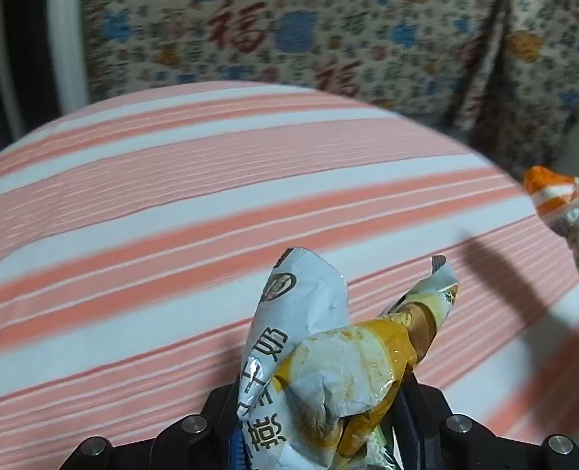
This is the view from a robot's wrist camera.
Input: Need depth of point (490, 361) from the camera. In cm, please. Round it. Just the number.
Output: 17
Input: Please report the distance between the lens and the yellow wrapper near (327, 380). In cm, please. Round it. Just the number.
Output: 7
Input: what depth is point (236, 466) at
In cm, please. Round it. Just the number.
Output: 7
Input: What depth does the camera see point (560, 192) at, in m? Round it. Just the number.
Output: 0.16
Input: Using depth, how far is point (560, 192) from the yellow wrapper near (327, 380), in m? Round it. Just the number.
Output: 0.18
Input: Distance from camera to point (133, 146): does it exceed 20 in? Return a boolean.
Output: false
